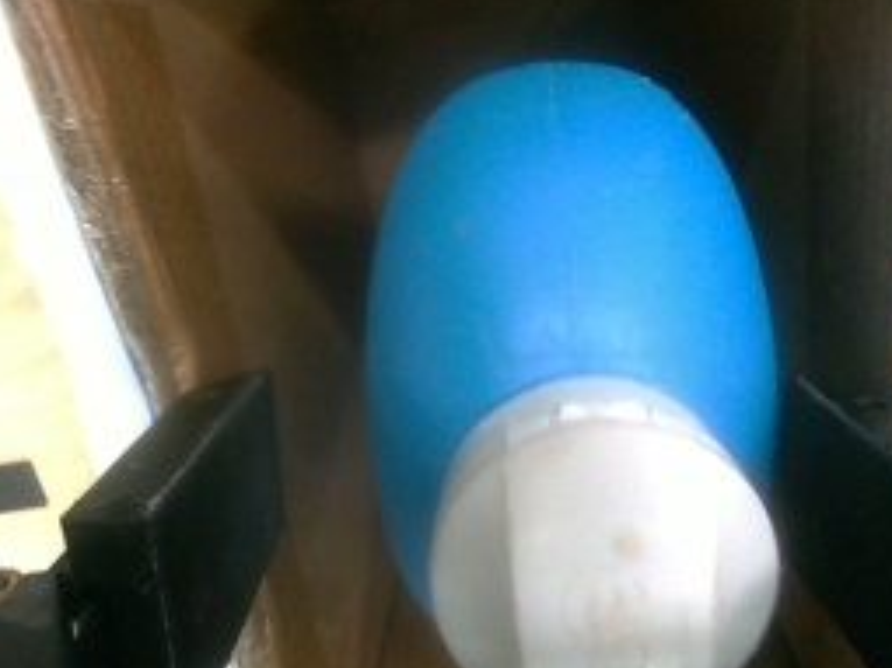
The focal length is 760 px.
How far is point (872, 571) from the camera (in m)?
0.078
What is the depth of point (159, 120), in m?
0.106
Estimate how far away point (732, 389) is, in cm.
8.0
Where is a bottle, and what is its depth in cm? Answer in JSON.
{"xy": [571, 354], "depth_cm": 7.2}
